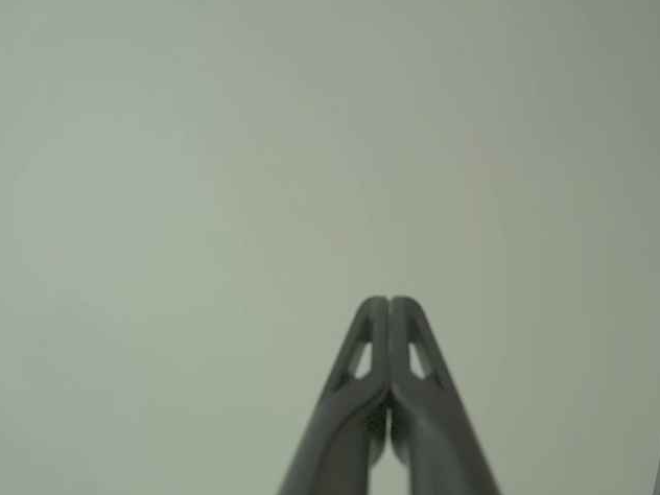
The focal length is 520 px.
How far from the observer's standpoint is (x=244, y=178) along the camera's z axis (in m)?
0.67

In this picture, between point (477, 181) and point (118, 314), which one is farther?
point (118, 314)

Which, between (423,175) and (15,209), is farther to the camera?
(15,209)

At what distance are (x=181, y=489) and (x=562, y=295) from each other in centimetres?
70.5

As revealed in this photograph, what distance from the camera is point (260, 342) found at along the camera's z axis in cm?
75.7

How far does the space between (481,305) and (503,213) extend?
136 millimetres

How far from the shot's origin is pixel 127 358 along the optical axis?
2.592ft

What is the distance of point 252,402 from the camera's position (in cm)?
79.8

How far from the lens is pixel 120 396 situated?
0.82 metres

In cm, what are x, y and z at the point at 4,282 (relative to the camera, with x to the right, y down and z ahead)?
(-45.4, 5.0, 76.2)

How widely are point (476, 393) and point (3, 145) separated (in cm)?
72.2

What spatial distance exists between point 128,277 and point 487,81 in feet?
1.76

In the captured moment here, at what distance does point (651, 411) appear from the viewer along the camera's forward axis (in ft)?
2.42

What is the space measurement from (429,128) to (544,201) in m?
0.18

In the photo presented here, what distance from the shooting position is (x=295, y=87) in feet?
2.05

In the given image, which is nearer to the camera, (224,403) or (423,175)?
(423,175)

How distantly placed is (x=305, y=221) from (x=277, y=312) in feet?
0.47

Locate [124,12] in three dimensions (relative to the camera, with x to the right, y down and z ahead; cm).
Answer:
(-22.9, -26.4, 61.9)

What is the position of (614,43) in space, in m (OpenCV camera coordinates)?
(0.328, -0.238, 0.567)

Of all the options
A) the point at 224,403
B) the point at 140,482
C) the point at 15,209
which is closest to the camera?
the point at 15,209

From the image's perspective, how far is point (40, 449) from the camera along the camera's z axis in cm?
87.4

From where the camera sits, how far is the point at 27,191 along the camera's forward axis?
709 mm

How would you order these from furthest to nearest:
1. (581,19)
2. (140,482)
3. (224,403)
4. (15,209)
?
(140,482)
(224,403)
(15,209)
(581,19)
